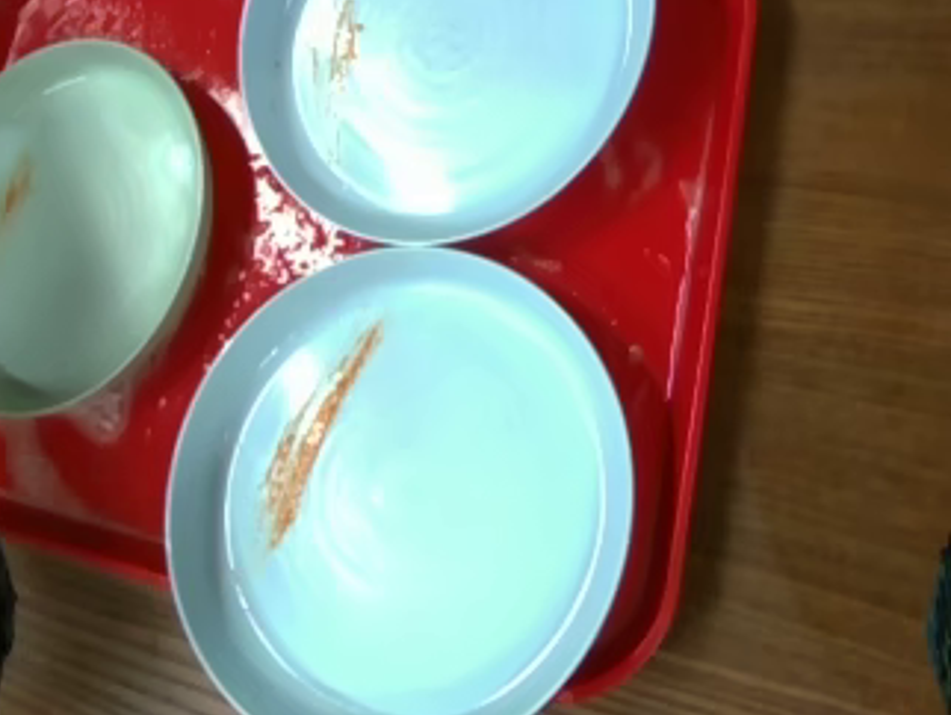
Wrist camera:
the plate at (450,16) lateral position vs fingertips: left 1.1 centimeters
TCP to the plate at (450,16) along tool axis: 33.8 centimeters
